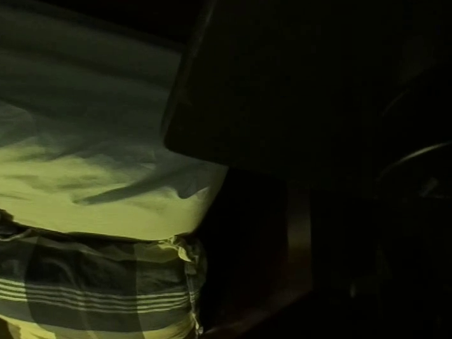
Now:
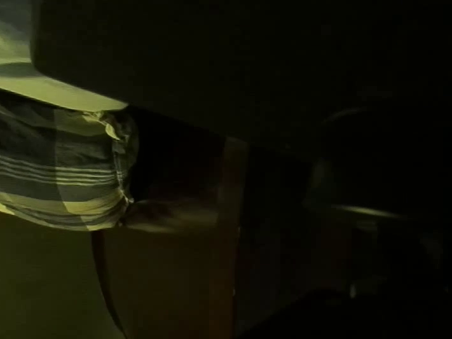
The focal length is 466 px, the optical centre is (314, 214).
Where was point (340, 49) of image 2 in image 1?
[383, 19]
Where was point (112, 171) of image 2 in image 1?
[186, 292]
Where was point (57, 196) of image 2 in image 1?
[138, 326]
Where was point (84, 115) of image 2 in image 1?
[159, 244]
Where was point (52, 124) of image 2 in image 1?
[133, 256]
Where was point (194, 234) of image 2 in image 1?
out of view
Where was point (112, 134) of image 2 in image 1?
[184, 256]
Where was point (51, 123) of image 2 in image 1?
[132, 255]
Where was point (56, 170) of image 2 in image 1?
[137, 298]
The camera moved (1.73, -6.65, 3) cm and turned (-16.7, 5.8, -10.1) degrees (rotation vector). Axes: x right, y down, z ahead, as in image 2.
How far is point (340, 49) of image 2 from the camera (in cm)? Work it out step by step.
Same point in image 1: (383, 19)
Lens distortion: small
Corrected for the turn = (383, 19) rotated by (16.7, -5.8, 10.1) degrees = (396, -148)
Shift in y = -148 − 49 = -197 px
Pixels from centre = -148 − 214 = -362 px
Depth = (focal length × move down − pixels from centre × move ahead) ÷ shift = (466 × (-6.65) − (-362) × 3) ÷ (-197) = (-3098.9 − (-1086)) ÷ (-197) = -2012.9 ÷ (-197) = 10.2 cm
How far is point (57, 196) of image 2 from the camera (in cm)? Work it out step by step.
Same point in image 1: (138, 326)
Lens distortion: small
Corrected for the turn = (138, 326) rotated by (16.7, -5.8, 10.1) degrees = (80, 153)
Shift in y = 153 − 196 = -43 px
Pixels from centre = 153 − 214 = -61 px
Depth = (focal length × move down − pixels from centre × move ahead) ÷ shift = (466 × (-6.65) − (-61) × 3) ÷ (-43) = (-3098.9 − (-183)) ÷ (-43) = -2915.9 ÷ (-43) = 67.8 cm
